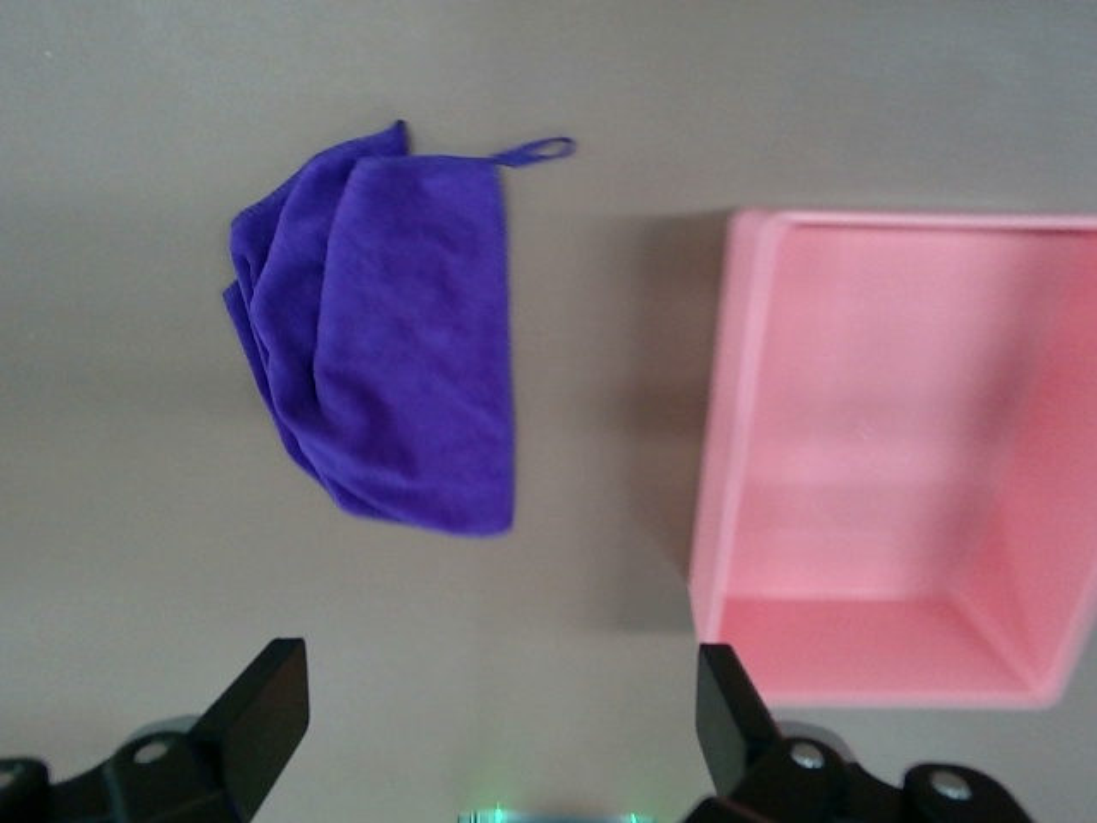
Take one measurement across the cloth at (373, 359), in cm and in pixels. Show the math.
True size ≈ 25.9 cm
Opposite edges: (348, 511), (409, 148)
Size in the image = √((409 − 348)² + (511 − 148)²) = 368 px
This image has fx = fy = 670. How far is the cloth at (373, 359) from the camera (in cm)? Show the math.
Distance from the camera = focal length × true size ÷ size in the image = 670 × 25.9 ÷ 368 = 47.2 cm
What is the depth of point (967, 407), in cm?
46.5
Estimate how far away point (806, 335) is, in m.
0.44
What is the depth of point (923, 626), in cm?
50.7
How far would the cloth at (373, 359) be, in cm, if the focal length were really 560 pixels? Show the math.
Distance from the camera = focal length × true size ÷ size in the image = 560 × 25.9 ÷ 368 = 39.4 cm
